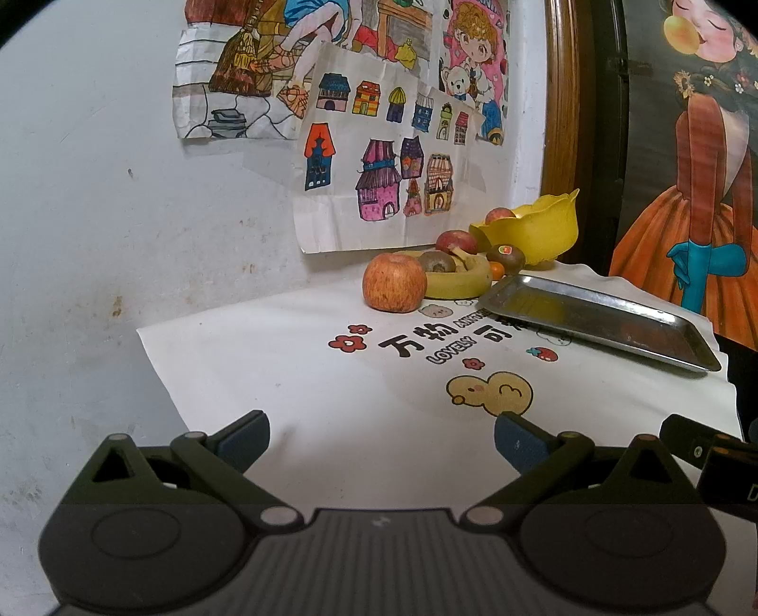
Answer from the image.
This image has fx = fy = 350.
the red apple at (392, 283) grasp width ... 6.6 cm
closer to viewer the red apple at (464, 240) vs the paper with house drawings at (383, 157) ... the paper with house drawings
